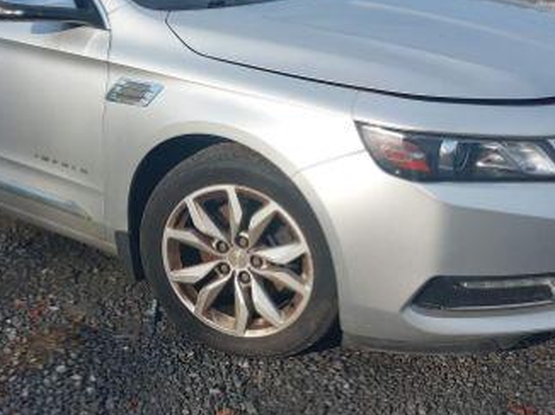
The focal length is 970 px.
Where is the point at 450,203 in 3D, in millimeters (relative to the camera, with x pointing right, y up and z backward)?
(502, 13, -2895)

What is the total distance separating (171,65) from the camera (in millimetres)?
3272

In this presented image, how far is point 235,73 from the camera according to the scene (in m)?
3.16

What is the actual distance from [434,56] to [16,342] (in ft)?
5.85

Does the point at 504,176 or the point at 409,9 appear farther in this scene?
the point at 409,9

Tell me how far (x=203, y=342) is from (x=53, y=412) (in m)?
0.61

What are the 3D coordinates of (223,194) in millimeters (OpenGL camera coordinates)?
(-180, 43, -3234)

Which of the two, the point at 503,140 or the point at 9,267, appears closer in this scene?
the point at 503,140

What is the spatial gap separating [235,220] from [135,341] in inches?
25.8

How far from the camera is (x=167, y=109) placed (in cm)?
326

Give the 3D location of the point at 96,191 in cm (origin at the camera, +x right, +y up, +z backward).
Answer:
(-67, 6, -354)

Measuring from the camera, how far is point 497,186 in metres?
2.94

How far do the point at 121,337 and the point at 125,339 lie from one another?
0.8 inches

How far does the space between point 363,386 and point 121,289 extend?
1.15 m

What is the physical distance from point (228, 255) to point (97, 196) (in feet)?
1.95

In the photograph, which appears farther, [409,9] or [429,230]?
[409,9]

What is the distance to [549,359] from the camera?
3446 millimetres

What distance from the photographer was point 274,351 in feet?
10.8

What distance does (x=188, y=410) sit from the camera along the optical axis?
3.09m

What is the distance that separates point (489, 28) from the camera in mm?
3574

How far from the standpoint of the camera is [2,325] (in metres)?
3.59
